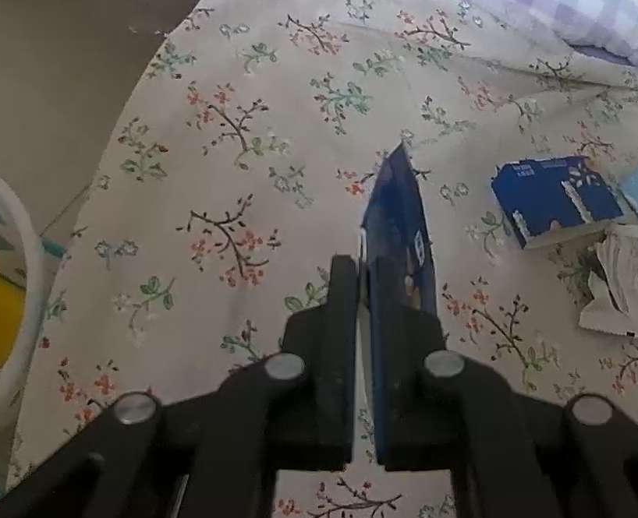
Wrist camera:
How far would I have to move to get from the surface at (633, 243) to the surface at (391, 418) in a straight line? about 0.329 m
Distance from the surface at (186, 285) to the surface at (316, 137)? about 0.131 m
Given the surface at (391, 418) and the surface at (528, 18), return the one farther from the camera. the surface at (528, 18)
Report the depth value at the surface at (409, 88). about 0.347 m
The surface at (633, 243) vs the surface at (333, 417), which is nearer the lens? the surface at (333, 417)
